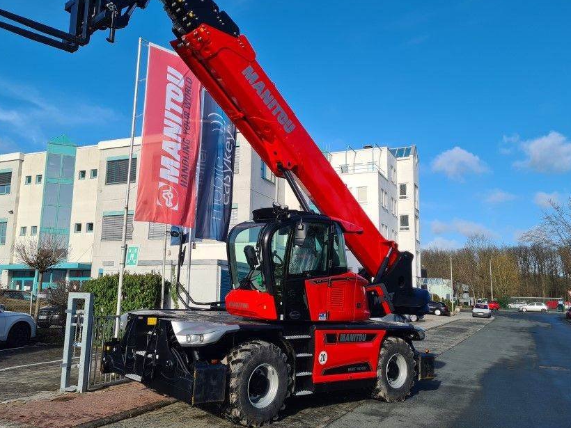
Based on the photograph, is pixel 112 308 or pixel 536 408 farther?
pixel 112 308

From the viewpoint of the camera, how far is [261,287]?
7.10 metres

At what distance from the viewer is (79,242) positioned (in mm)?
37060

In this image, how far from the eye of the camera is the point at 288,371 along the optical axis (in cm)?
671

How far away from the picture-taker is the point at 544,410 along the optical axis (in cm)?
787

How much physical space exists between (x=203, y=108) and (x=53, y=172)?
3130 cm

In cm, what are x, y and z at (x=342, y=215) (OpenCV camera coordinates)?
(102, 2, 871)

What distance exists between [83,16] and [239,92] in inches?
94.1

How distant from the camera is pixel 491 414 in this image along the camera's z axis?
7.47 meters

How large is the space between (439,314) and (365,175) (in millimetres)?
18684

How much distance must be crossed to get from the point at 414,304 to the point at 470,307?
7604 cm

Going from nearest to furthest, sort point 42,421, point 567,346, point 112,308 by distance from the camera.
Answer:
point 42,421
point 112,308
point 567,346

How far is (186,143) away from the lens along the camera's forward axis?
449 inches

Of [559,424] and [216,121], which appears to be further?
[216,121]

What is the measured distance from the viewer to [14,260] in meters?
38.3

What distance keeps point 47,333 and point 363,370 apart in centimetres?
1168

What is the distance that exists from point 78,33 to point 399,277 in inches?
259

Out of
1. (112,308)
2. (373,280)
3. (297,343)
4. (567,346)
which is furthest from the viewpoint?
(567,346)

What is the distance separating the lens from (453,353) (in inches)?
647

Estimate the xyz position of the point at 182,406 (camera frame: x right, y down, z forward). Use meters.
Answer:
(-1.55, 2.87, 7.28)

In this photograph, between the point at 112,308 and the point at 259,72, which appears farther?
the point at 112,308

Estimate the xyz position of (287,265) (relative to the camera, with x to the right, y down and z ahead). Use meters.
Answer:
(0.03, 0.74, 6.99)

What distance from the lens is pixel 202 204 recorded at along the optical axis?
38.8 ft
